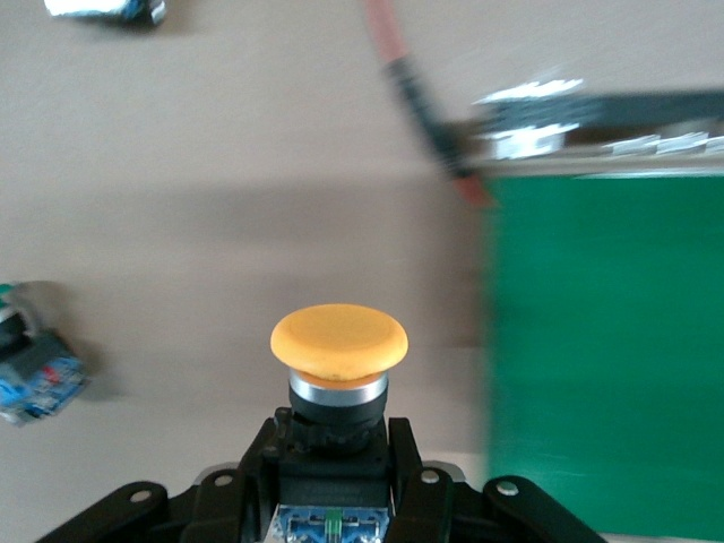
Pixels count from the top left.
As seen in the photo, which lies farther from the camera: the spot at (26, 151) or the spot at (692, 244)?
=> the spot at (26, 151)
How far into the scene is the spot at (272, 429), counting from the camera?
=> 15.2 cm
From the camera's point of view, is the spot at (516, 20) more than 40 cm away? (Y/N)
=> N
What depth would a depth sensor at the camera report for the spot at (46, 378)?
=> 25.6 cm
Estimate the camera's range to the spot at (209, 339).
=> 26.0 cm
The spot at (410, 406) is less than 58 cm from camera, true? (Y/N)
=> Y
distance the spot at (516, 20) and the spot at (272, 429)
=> 19.2 cm
